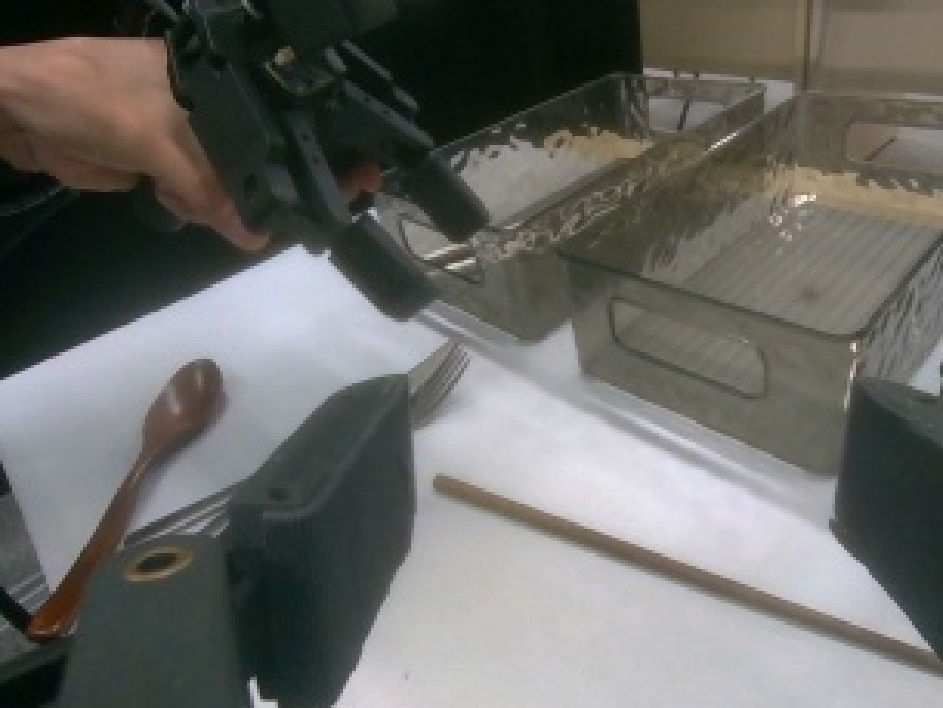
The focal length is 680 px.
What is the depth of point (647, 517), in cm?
29.1
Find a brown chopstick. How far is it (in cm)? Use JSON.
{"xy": [684, 570], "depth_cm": 26.6}
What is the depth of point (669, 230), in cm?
39.8
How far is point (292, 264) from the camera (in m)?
0.545
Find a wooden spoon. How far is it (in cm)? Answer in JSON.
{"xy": [143, 465], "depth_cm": 36.2}
